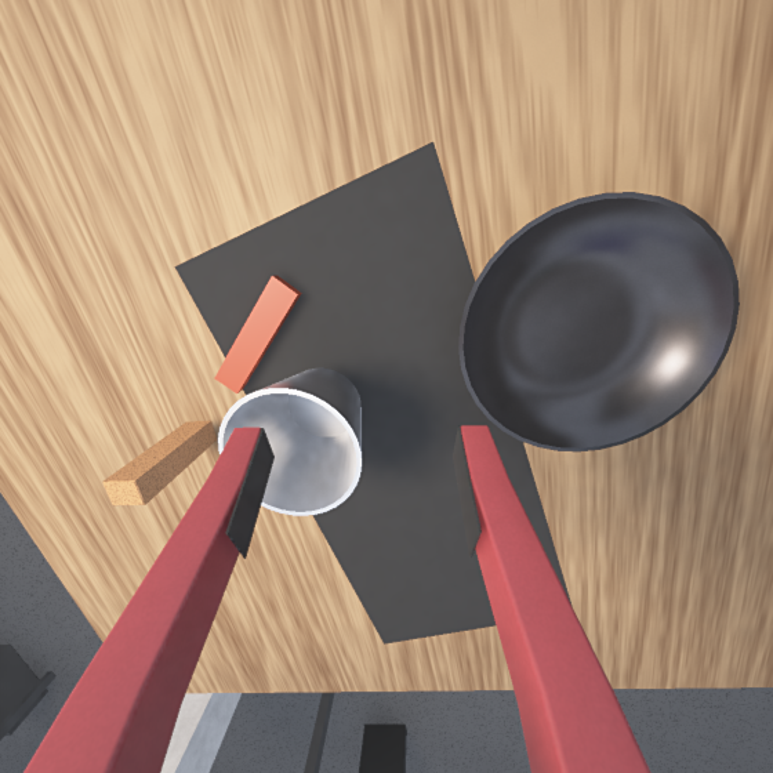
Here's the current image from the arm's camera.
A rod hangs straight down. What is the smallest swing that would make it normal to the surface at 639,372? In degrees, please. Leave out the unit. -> 29
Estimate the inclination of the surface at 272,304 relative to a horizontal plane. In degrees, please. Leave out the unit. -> 0
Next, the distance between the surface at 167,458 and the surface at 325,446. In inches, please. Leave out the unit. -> 4.5
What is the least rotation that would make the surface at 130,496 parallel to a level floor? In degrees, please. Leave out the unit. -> 0
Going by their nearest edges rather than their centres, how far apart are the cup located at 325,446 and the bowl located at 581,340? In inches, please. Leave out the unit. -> 3.0
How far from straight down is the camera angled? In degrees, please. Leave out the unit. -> 22
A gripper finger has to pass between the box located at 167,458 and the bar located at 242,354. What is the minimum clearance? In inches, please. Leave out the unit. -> 1.7
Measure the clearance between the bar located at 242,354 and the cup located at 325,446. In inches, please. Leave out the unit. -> 1.1
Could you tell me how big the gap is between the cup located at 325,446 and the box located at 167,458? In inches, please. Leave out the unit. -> 2.3
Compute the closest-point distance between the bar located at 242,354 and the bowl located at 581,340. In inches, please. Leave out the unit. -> 4.6
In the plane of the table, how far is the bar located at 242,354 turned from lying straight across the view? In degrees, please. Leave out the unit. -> 54
